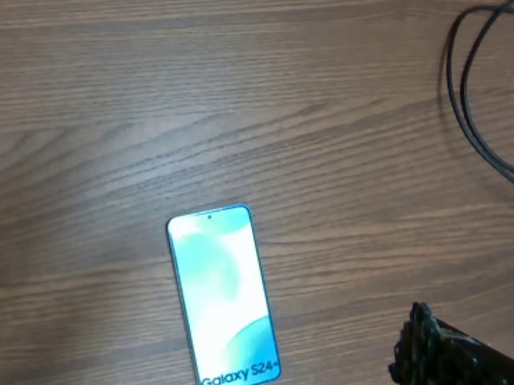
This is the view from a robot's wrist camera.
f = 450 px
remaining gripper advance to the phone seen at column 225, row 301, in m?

0.233 meters in the pointing direction.

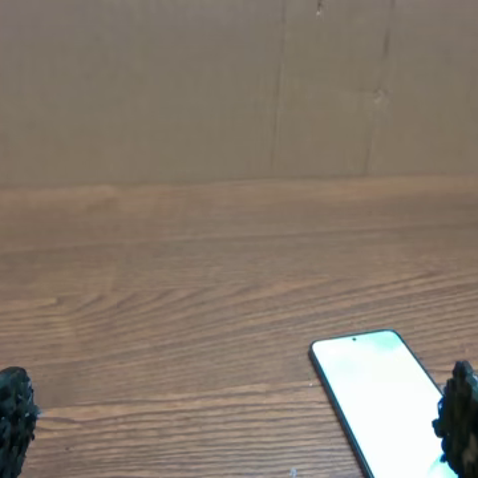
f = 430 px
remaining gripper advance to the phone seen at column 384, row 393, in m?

0.147 meters in the pointing direction.

